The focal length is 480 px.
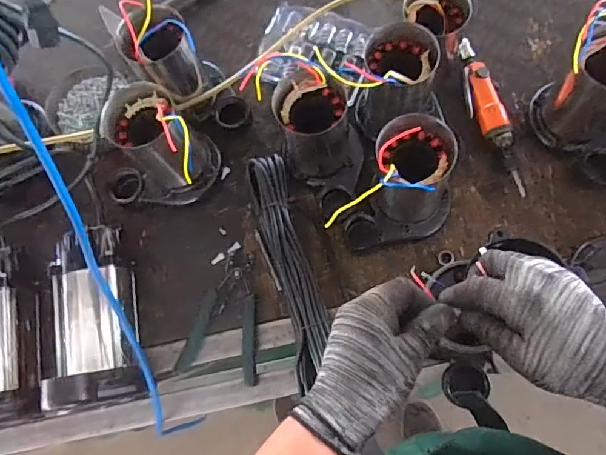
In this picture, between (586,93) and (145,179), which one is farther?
(145,179)

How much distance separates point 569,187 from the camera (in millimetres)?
675

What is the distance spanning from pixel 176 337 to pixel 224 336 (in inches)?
2.63

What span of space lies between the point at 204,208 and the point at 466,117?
0.419m

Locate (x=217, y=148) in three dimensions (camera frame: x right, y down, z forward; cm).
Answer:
(-13.1, -12.2, 74.0)

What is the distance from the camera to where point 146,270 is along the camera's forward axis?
0.722 meters

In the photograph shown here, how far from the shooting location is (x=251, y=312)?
0.678 meters

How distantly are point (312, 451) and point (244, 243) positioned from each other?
392mm

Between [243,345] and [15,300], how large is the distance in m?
0.315

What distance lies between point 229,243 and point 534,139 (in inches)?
18.65

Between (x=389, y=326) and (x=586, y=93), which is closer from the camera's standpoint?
(x=389, y=326)

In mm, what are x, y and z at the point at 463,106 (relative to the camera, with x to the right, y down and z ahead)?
(244, -184, 714)

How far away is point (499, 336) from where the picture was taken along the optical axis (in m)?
0.377

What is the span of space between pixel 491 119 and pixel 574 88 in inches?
4.51

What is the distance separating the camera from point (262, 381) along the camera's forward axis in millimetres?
664

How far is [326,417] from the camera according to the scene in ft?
1.191

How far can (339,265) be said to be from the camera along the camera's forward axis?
69.6 centimetres

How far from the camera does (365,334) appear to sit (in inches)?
14.85

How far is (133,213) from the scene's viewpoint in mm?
739

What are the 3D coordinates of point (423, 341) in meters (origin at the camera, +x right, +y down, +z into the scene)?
(0.097, 0.091, 0.382)

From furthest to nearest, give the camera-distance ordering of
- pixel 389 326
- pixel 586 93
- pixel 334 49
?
pixel 334 49 → pixel 586 93 → pixel 389 326

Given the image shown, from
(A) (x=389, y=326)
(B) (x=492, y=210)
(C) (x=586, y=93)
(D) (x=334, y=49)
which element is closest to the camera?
(A) (x=389, y=326)

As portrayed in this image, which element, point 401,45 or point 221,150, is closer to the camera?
point 401,45
